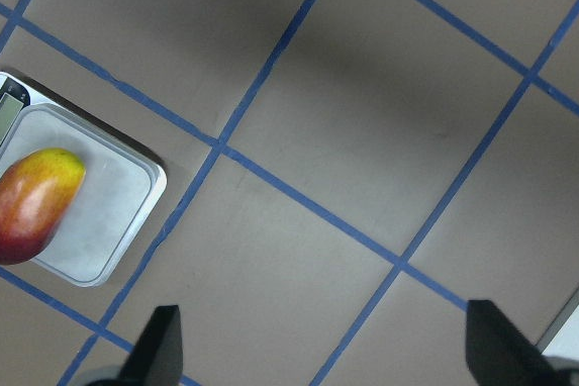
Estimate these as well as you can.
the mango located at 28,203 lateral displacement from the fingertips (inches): left 9
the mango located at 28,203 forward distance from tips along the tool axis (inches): 9
